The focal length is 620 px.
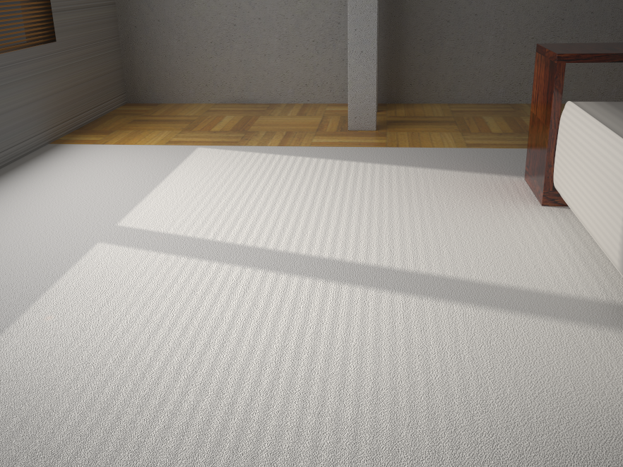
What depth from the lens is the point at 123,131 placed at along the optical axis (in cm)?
455

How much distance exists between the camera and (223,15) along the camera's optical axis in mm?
5109

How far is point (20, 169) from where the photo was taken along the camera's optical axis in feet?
12.2

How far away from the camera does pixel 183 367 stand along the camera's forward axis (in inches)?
73.4

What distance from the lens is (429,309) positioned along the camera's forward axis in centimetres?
214

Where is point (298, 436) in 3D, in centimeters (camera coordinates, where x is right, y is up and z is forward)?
(-3, -50, 160)

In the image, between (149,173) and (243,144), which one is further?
(243,144)

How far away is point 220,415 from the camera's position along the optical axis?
1.67 meters

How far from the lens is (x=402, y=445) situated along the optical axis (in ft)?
5.13

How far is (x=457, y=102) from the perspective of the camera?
519 centimetres

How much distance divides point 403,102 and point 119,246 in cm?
325

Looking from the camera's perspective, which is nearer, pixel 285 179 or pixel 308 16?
pixel 285 179

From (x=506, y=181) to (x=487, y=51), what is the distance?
2.08 m

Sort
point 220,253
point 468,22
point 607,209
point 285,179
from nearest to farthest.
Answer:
1. point 607,209
2. point 220,253
3. point 285,179
4. point 468,22

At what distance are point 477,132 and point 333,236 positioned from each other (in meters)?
2.03

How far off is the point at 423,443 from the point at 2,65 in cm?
337

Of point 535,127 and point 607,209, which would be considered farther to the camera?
point 535,127

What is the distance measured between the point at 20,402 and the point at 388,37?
164 inches

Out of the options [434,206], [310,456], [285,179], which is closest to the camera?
[310,456]

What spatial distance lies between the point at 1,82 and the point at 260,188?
1.78 m

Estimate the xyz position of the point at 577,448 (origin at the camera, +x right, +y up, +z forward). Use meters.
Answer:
(0.63, -0.51, 1.55)

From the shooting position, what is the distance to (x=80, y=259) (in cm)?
254

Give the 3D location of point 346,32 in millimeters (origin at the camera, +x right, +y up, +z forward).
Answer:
(291, 1661, 5058)
